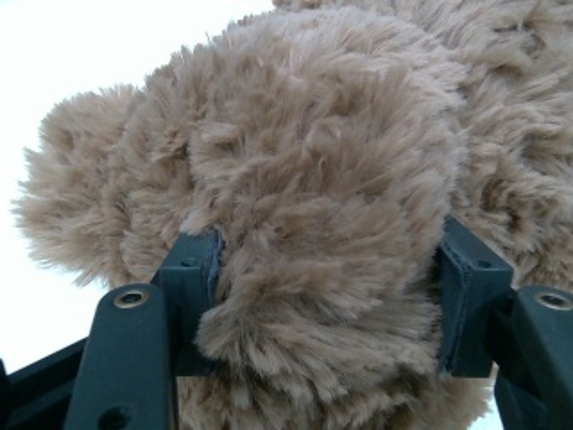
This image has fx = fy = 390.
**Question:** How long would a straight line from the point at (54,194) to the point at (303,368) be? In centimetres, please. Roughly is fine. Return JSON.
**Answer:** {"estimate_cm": 7}

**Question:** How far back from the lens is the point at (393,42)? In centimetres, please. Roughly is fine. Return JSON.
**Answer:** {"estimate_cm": 9}

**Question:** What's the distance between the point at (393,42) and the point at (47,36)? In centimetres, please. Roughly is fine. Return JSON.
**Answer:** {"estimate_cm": 28}

